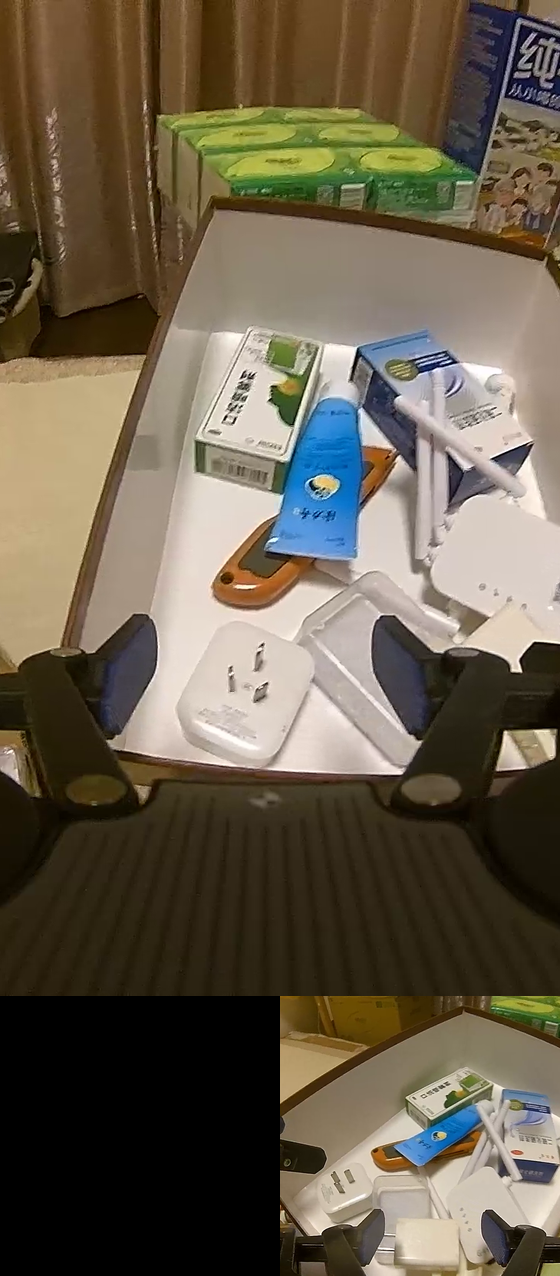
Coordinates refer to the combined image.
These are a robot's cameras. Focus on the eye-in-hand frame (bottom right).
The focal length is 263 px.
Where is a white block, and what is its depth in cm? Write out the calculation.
Position in the image: (427, 1246)
Endpoints: (395, 1243), (459, 1245)
Size in pixels = √((459 - 395)² + (1245 - 1243)²) = 64 px
Actual size ≈ 5.0 cm
Depth = focal length × actual size / size in pixels = 263 × 5.0 / 64 = 20.5 cm
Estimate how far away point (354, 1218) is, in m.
0.266
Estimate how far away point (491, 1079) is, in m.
0.406
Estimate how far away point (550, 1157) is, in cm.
26.5
